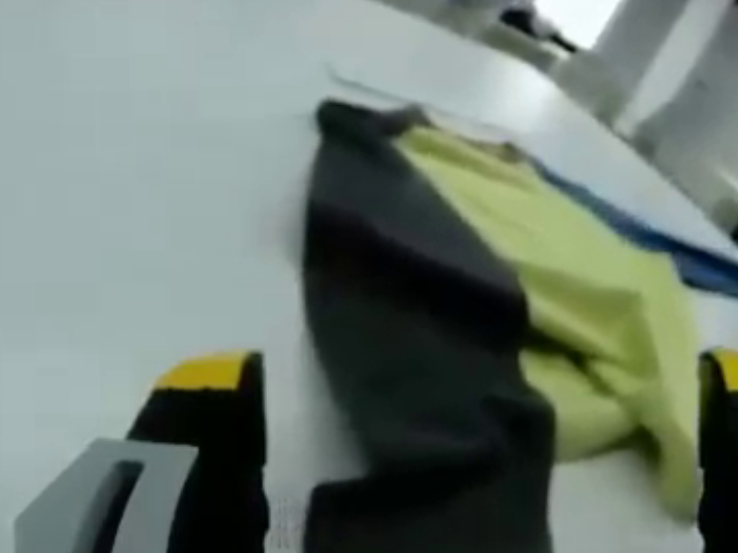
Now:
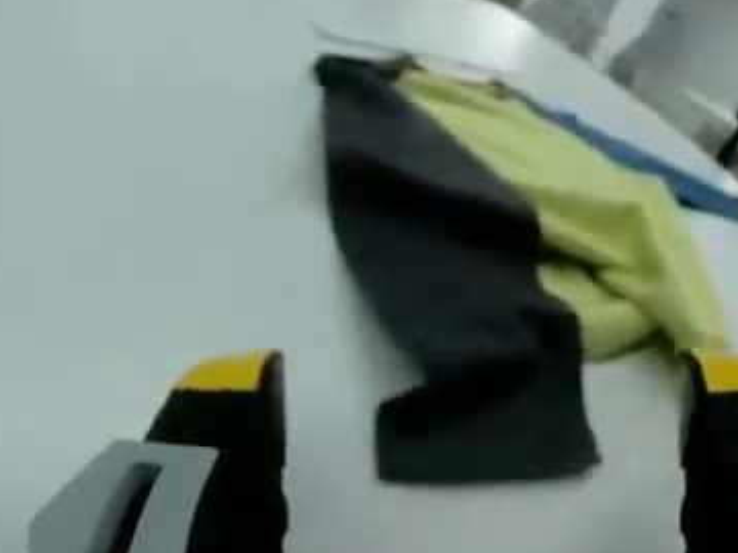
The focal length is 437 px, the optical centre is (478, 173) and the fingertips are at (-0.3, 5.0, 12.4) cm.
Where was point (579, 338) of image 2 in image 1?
[553, 436]
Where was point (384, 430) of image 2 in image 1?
[325, 517]
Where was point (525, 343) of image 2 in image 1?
[490, 438]
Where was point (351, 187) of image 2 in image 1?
[331, 248]
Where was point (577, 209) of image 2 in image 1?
[571, 292]
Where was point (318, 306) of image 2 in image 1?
[276, 371]
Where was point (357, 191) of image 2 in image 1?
[338, 253]
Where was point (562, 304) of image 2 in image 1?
[540, 397]
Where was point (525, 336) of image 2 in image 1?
[491, 431]
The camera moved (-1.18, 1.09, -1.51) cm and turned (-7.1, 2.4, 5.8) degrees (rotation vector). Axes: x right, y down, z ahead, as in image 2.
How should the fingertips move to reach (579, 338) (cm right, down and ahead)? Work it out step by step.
Same point in image 1: (553, 436)
Lens distortion: too large to triangulate
Depth by eye ≈ 18.3 cm
Right of the camera ≈ 4.5 cm
Down from the camera ≈ 7.5 cm
From the fingertips = (right, down, depth) − fingertips = (4.5, 7.5, 18.3) − (-0.3, 5.0, 12.4) = (4.8, 2.5, 5.9) cm
Between the fingers? no
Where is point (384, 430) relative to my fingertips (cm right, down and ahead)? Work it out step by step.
Same point in image 1: (325, 517)
Lens distortion: too large to triangulate
Depth by eye ≈ 12.4 cm
Right of the camera ≈ -3.1 cm
Down from the camera ≈ 8.5 cm
From the fingertips = (right, down, depth) − fingertips = (-3.1, 8.5, 12.4) − (-0.3, 5.0, 12.4) = (-2.8, 3.5, 0.0) cm
Between the fingers? no
